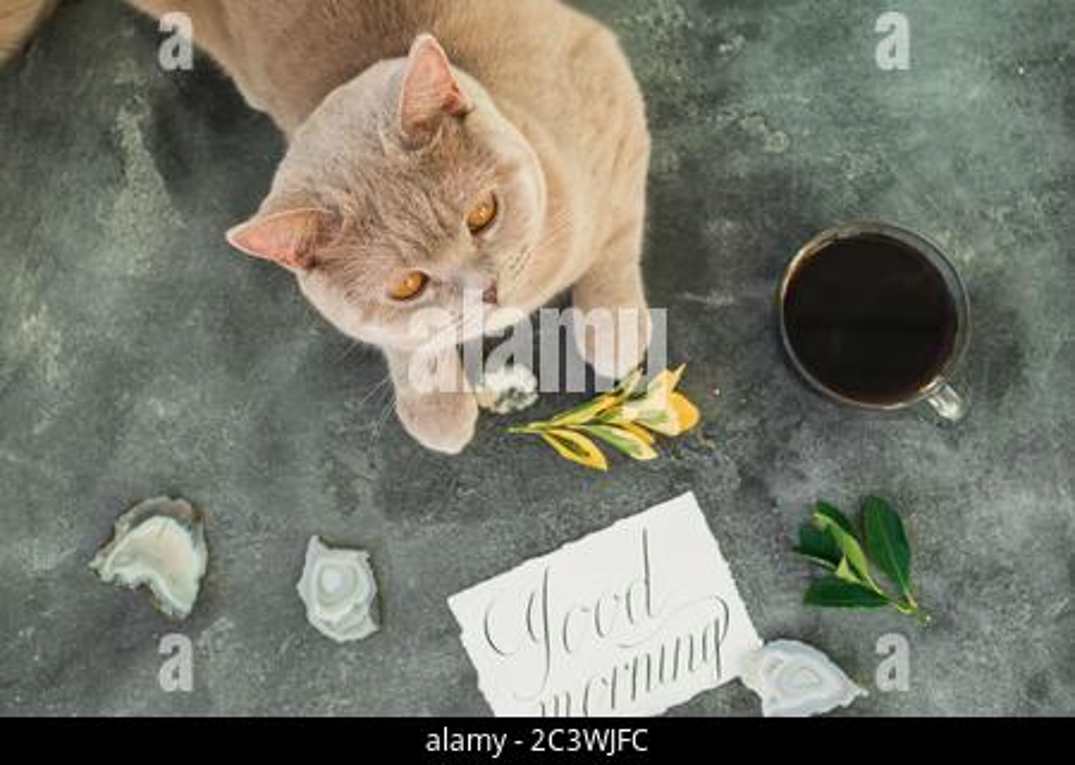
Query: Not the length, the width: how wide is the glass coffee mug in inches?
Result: around 3.7 in
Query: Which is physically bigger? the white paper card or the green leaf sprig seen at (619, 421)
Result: the white paper card
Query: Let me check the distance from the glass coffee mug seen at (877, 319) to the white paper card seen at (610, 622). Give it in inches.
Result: around 8.4 in
